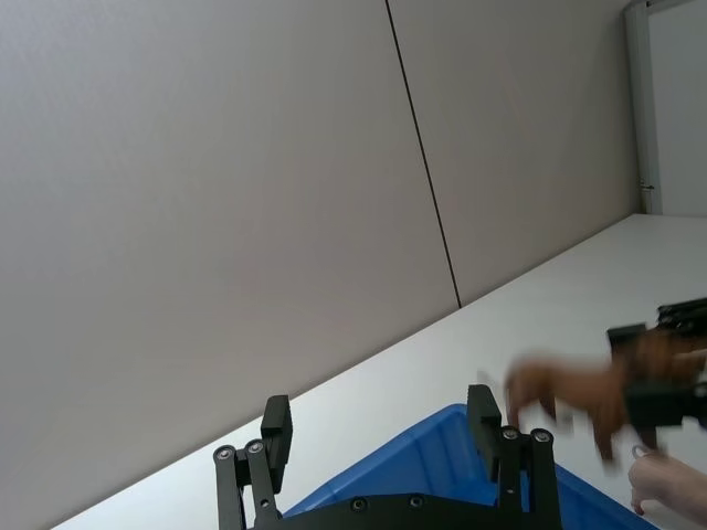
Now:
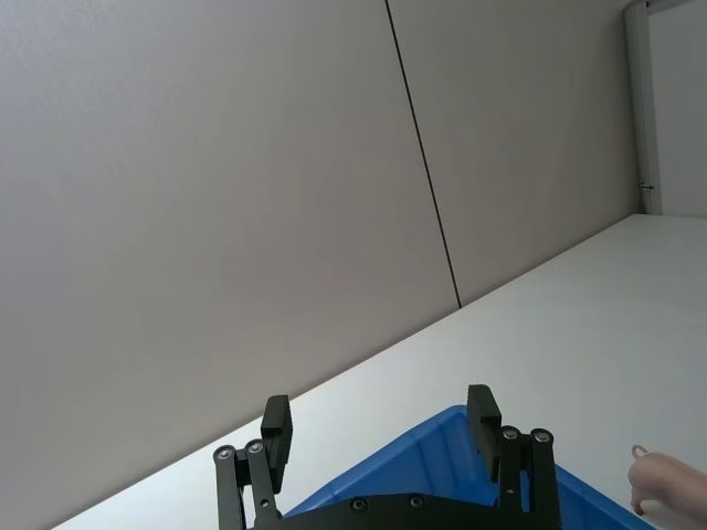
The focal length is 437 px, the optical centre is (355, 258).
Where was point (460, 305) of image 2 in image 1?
[460, 305]
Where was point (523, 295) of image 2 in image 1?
[523, 295]
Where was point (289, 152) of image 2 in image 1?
[289, 152]
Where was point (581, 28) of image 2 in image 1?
[581, 28]
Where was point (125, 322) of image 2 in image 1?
[124, 322]
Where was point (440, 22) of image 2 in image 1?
[440, 22]
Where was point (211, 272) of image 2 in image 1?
[211, 271]
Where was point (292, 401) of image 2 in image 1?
[292, 401]
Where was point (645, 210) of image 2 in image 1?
[645, 210]
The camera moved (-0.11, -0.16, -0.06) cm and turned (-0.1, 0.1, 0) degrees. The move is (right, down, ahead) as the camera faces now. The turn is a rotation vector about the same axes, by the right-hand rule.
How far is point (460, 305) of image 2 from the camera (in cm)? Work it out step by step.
Same point in image 1: (460, 305)
Lens distortion: small
Corrected for the turn = (460, 305) rotated by (0.1, -0.1, 0) degrees = (459, 304)
Shift in x = 459 − 460 = -1 px, too small to triangulate
Estimated depth ≈ 64.5 cm
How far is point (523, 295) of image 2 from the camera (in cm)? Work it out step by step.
Same point in image 1: (523, 295)
Lens distortion: small
Corrected for the turn = (523, 295) rotated by (0.1, -0.1, 0) degrees = (522, 294)
Shift in x = 522 − 523 = -1 px, too small to triangulate
Estimated depth ≈ 62.6 cm
